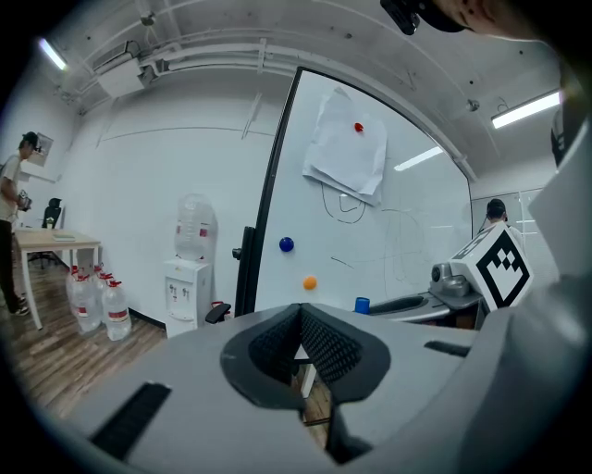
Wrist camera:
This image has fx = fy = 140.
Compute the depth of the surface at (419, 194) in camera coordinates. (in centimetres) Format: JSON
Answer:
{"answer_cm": 37.8}
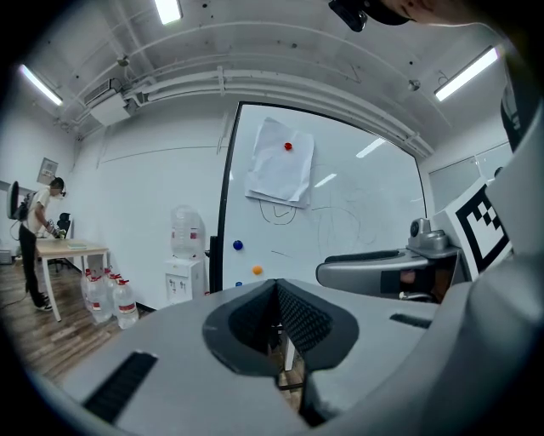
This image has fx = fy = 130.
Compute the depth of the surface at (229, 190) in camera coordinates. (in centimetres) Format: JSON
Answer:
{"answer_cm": 39.9}
